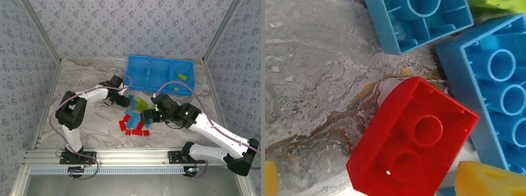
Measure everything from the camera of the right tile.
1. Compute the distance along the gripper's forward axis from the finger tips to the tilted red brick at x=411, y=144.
11 millimeters
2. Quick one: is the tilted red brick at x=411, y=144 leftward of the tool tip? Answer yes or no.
no
